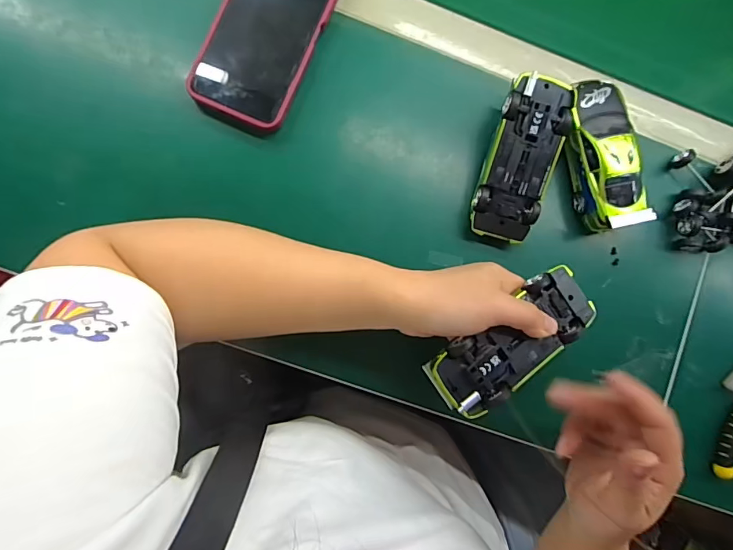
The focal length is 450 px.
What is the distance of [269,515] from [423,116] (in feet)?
1.08

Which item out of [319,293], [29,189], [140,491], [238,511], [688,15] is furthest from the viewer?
[688,15]

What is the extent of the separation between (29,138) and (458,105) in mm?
356

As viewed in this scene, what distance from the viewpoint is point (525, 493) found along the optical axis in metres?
0.53

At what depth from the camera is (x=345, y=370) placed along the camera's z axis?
0.39m

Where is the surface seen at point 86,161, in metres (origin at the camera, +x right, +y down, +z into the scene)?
(-0.228, -0.092, 0.373)

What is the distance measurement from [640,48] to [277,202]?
47.1 cm

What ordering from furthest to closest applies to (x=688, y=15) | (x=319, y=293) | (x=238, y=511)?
(x=688, y=15), (x=319, y=293), (x=238, y=511)

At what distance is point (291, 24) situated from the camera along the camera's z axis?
371mm

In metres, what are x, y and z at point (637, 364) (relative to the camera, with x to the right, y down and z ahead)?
(0.241, 0.079, 0.392)

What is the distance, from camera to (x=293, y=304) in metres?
0.32

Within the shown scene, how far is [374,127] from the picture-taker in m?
0.39

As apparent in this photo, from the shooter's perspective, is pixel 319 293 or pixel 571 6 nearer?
pixel 319 293

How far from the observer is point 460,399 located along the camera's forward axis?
313 mm

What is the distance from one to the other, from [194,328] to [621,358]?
35.7 cm

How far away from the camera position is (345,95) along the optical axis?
0.39 meters

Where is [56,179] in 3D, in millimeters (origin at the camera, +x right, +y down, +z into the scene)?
(-249, -77, 370)

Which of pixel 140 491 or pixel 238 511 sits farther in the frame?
pixel 238 511

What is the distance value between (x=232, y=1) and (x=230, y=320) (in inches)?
10.26

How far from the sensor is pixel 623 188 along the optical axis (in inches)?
14.88

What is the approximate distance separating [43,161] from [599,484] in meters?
0.48

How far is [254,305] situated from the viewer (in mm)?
314

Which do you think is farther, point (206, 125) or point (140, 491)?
point (206, 125)
